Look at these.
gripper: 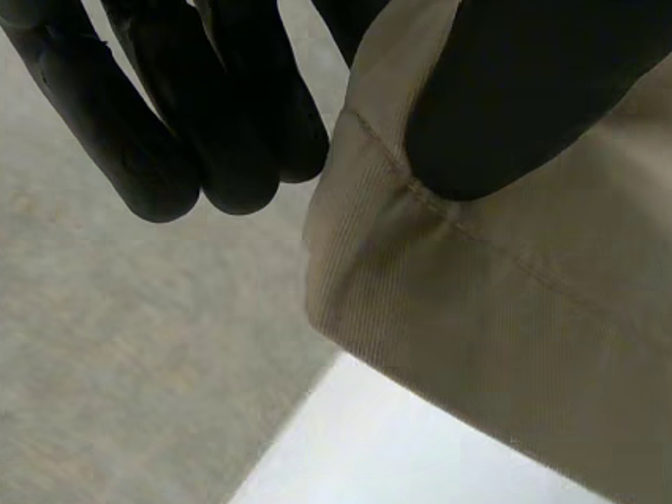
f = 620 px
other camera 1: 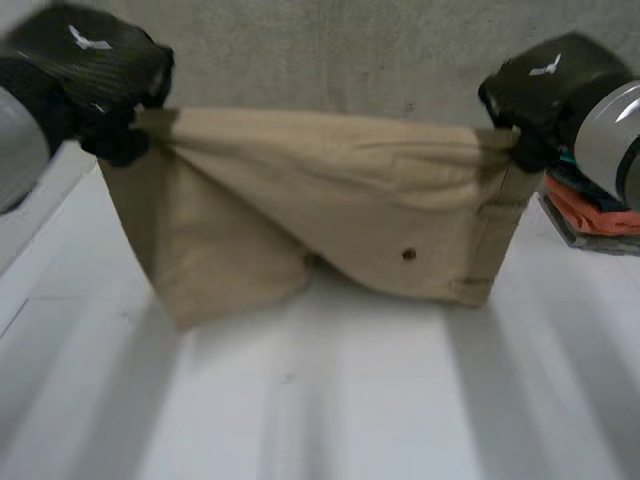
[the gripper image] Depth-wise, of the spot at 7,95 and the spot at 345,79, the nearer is the spot at 7,95.
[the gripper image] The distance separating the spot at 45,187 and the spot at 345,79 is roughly 38 cm.
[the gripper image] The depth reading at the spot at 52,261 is 67 cm.
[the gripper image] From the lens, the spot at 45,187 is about 66 cm away.
